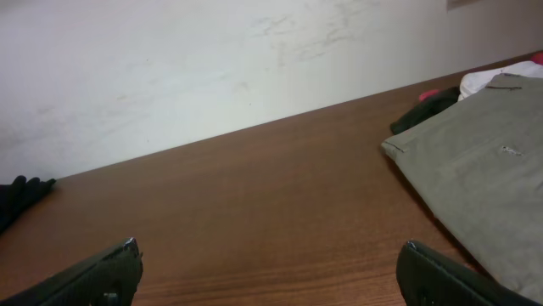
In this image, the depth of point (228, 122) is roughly 0.640 meters.
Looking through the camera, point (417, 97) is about 0.537 meters away.
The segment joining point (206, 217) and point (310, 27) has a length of 0.405 meters.
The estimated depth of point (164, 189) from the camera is 0.513 meters.
